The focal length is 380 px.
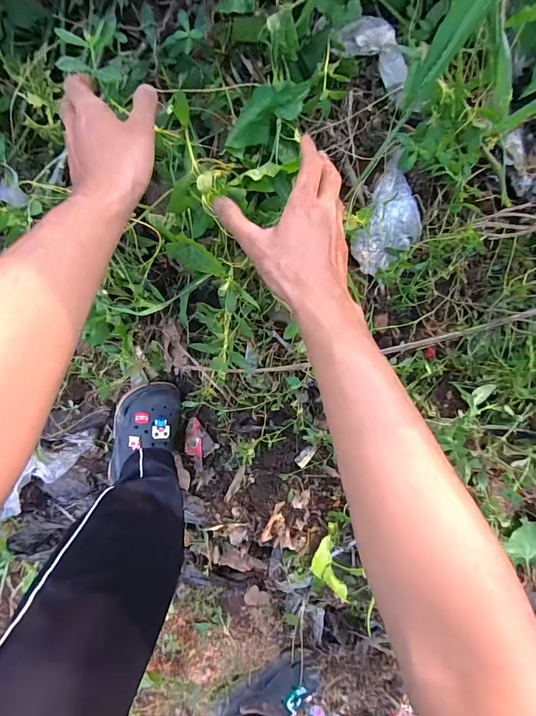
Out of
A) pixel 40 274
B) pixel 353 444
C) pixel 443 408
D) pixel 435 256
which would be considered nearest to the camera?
pixel 40 274

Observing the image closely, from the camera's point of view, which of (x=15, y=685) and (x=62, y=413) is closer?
(x=15, y=685)

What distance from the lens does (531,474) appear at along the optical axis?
53.1 cm

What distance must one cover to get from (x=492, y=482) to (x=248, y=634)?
2.399ft

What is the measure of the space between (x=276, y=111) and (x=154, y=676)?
121.6 centimetres

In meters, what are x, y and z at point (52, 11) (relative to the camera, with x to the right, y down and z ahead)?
(-0.257, -0.413, 0.454)

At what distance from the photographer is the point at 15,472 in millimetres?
201

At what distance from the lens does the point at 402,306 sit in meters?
0.626

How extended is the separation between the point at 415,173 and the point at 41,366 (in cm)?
57.1

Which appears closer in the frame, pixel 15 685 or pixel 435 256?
pixel 15 685

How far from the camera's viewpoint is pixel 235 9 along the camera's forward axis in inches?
14.69

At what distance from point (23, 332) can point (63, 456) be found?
0.683 m

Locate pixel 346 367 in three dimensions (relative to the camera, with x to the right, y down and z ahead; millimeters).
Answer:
(57, 7, 274)

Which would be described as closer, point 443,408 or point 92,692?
point 92,692

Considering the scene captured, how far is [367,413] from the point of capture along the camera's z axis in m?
0.255

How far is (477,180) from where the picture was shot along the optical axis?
58.8 centimetres

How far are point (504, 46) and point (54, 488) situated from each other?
100.6 cm

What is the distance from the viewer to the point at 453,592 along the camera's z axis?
0.638 ft

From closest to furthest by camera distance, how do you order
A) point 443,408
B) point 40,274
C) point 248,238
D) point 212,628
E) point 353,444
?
point 40,274 < point 353,444 < point 248,238 < point 443,408 < point 212,628

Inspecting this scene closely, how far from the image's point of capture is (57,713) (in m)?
0.320

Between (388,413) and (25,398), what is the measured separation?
0.217 metres

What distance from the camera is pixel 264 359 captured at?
641 mm

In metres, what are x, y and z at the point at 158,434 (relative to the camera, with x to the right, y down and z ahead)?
(-0.217, 0.150, 0.750)
